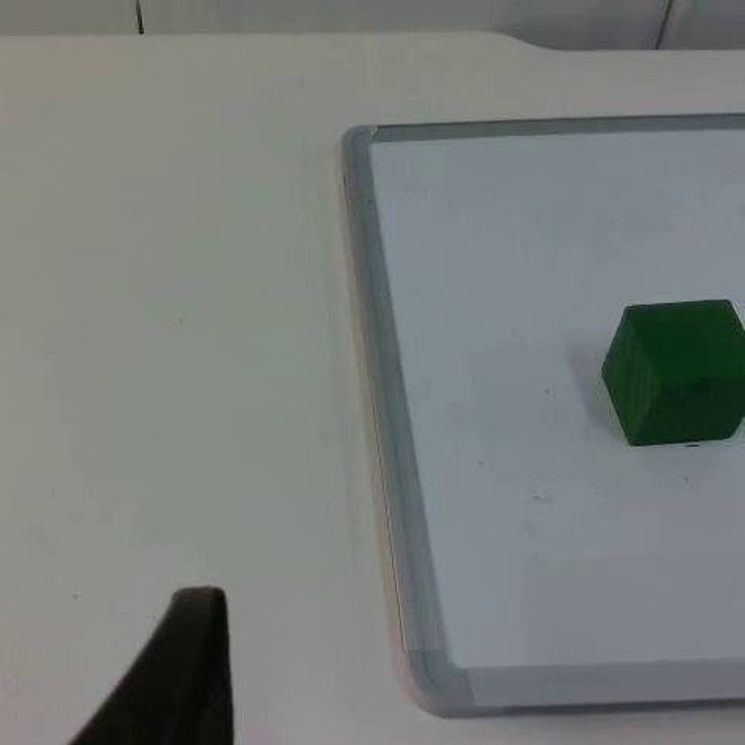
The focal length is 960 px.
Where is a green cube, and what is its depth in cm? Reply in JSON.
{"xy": [677, 372], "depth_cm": 42.4}
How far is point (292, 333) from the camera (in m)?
0.52
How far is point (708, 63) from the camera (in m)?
0.68
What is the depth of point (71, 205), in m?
0.59
